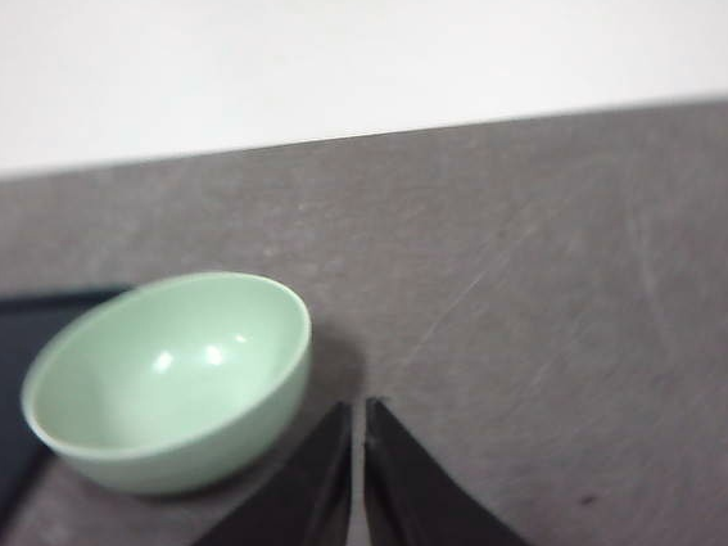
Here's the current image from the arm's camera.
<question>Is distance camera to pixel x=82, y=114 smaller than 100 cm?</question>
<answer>yes</answer>
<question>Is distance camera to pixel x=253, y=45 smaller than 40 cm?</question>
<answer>no</answer>
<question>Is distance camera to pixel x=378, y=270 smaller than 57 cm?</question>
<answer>yes</answer>
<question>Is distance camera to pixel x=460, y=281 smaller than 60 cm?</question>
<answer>yes</answer>
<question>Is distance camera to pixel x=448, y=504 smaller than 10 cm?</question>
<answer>yes</answer>
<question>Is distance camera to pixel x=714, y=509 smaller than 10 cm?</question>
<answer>no</answer>
